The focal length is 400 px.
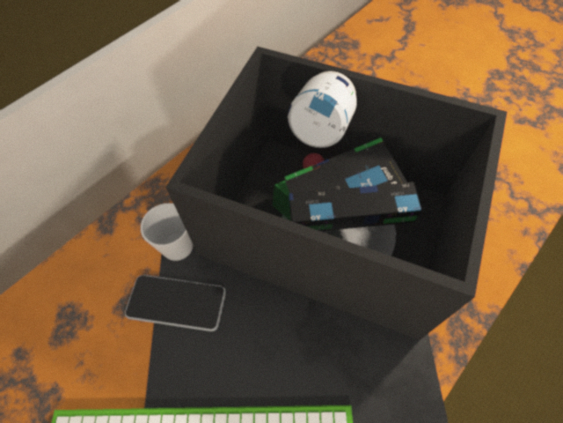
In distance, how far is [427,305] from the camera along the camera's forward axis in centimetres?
51.9

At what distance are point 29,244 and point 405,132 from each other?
2.590ft

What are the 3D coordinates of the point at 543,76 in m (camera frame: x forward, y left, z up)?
(0.936, -0.608, 0.314)

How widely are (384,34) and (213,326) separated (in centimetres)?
81.9

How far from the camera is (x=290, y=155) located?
826mm

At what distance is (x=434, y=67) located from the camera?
37.65 inches

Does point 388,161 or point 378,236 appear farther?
point 378,236

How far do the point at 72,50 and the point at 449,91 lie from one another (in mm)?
1978

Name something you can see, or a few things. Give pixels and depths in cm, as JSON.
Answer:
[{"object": "jar", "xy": [323, 109], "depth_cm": 57.3}, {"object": "box", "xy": [355, 207], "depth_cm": 57.3}, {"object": "cup", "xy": [166, 232], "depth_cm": 72.6}, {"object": "phone", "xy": [176, 302], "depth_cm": 67.1}]

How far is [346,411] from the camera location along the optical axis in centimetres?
58.1

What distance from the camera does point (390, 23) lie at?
104.0 centimetres

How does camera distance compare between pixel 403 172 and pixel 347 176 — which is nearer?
pixel 347 176

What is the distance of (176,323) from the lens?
65.3cm

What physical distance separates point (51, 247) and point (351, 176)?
69.1cm

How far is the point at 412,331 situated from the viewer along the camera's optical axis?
2.044 feet

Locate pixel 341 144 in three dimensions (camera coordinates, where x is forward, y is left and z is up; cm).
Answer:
(76.8, -11.5, 12.8)

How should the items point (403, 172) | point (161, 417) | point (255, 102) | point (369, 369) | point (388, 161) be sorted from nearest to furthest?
point (161, 417), point (369, 369), point (388, 161), point (255, 102), point (403, 172)

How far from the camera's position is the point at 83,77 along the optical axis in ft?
2.369
